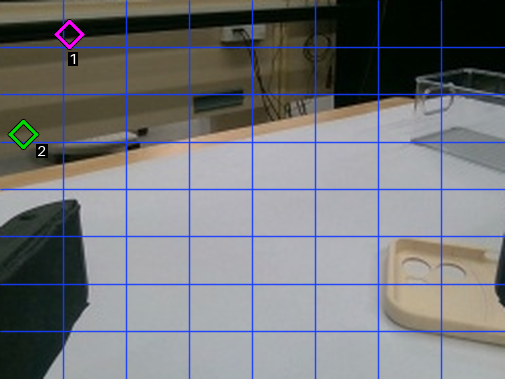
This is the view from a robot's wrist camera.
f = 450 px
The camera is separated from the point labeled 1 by 1.05 m.
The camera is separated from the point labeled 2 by 1.36 m.
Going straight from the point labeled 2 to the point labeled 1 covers 0.46 m.
